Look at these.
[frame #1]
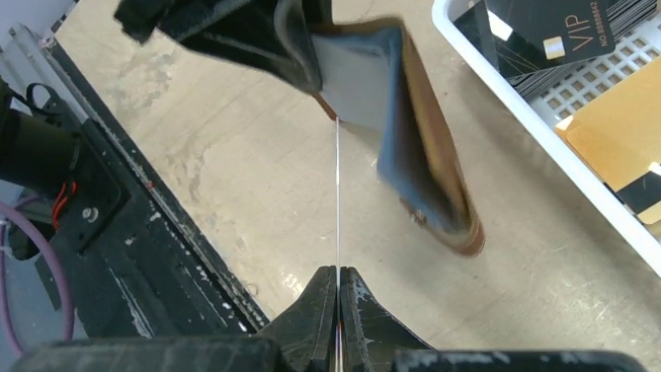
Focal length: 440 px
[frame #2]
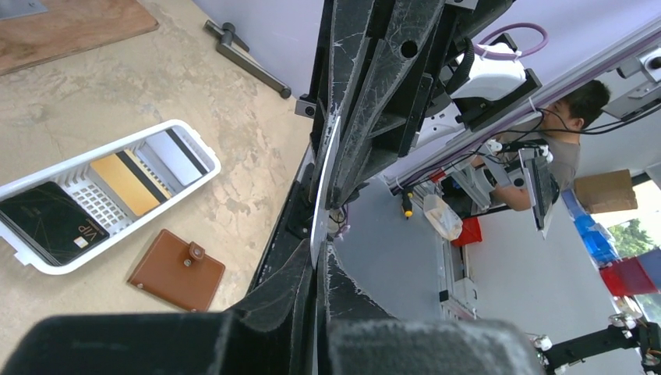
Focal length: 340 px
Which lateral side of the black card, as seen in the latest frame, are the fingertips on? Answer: Right
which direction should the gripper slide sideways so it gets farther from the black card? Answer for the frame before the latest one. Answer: Left
